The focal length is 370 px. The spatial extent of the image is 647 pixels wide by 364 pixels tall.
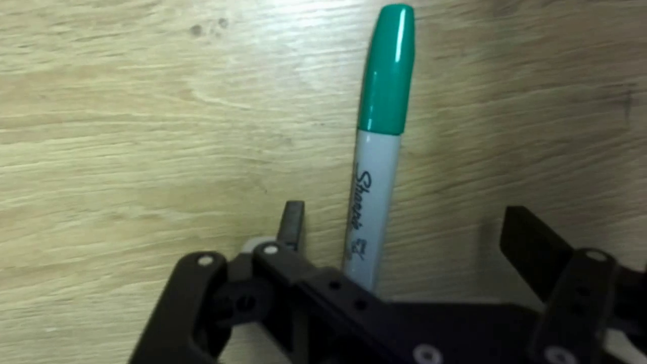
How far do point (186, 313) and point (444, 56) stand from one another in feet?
0.494

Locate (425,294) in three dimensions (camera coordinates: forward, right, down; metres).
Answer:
(0.200, 0.054, 0.060)

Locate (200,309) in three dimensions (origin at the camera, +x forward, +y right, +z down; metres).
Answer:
(0.090, -0.031, 0.031)

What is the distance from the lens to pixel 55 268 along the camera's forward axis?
0.188m

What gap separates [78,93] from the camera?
16.8 cm

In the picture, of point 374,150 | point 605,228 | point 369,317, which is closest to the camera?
point 369,317

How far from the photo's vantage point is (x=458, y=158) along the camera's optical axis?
183 mm

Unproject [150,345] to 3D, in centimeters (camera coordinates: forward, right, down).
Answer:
(7.9, -3.7, 3.5)

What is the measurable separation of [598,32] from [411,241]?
5.15 inches

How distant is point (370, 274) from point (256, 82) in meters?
0.105

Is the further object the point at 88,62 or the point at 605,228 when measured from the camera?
the point at 605,228

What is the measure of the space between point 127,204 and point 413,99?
147 mm

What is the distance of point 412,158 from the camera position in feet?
0.598

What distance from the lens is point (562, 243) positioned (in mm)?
126

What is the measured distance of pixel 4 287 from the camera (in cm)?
18.9

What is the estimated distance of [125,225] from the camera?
184 millimetres

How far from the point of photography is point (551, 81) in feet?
0.577

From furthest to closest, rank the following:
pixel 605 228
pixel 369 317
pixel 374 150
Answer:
pixel 605 228, pixel 374 150, pixel 369 317

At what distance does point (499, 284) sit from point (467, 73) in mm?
112

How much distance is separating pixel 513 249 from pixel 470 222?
0.134ft

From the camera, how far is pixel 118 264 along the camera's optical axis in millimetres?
189

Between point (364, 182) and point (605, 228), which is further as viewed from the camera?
point (605, 228)
